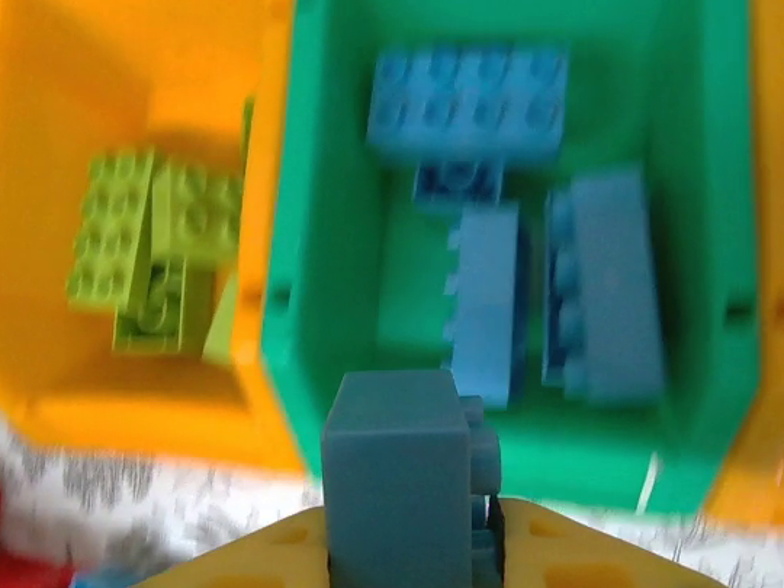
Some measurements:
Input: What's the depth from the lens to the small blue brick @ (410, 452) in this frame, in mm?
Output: Measured from the camera, the small blue brick @ (410, 452) is 73 mm away.
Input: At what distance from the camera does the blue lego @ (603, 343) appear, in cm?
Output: The depth of the blue lego @ (603, 343) is 15.2 cm.
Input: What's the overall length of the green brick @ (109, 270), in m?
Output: The span of the green brick @ (109, 270) along its longest direction is 0.063 m.
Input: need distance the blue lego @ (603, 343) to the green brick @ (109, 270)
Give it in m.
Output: The distance separating the blue lego @ (603, 343) and the green brick @ (109, 270) is roughly 0.182 m.
